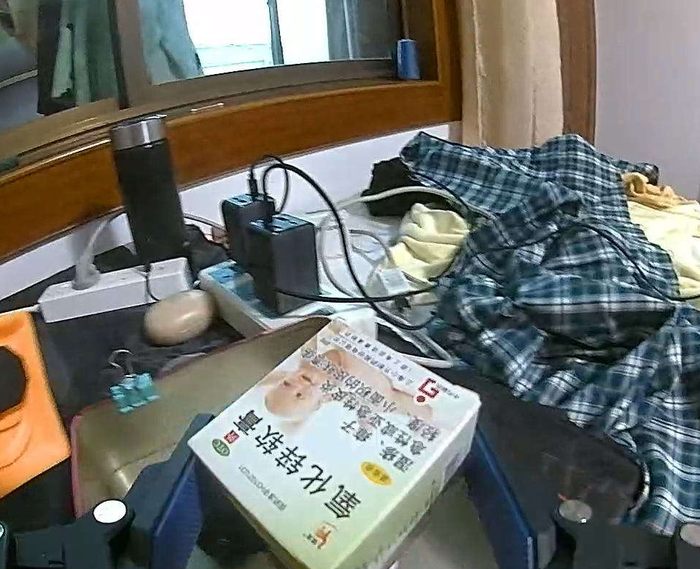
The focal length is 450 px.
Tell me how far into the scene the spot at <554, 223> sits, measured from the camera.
456 mm
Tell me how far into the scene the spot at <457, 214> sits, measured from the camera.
604 mm
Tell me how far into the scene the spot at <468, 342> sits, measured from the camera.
364 mm
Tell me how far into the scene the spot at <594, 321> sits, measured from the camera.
311 mm
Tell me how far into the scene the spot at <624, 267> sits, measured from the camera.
375 mm
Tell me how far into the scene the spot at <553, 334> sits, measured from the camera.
333 mm
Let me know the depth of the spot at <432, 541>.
194 mm
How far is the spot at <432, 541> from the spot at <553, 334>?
205 mm
